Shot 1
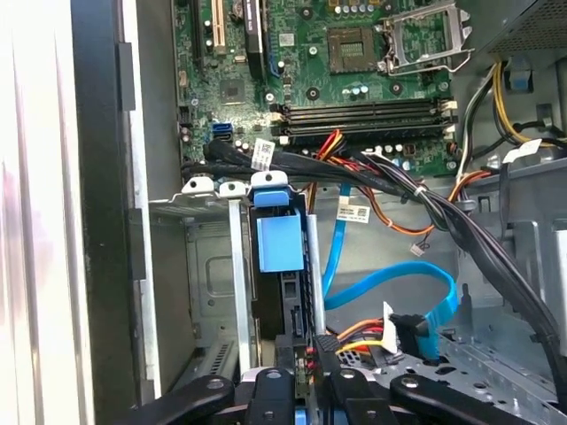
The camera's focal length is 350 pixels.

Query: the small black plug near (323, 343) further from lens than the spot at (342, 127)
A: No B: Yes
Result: A
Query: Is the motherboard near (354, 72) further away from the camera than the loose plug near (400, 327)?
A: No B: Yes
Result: B
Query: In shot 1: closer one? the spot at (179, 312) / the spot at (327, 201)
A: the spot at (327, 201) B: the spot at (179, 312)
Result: B
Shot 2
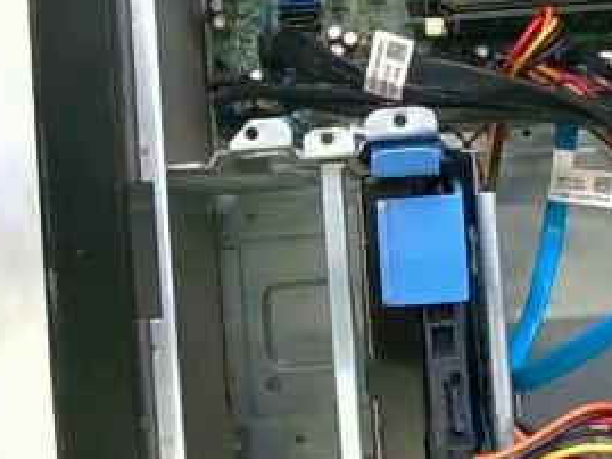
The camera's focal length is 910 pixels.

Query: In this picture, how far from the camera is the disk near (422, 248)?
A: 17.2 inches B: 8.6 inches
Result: B
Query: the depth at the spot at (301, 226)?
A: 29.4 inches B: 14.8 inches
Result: B
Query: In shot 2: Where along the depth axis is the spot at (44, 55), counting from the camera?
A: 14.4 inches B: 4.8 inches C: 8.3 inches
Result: C
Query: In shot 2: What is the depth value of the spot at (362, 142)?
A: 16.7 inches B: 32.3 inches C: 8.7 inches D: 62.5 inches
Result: C
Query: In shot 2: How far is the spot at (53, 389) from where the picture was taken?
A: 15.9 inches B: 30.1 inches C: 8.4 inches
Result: C
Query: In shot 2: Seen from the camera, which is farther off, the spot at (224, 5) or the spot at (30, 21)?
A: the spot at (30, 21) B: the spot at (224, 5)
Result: B
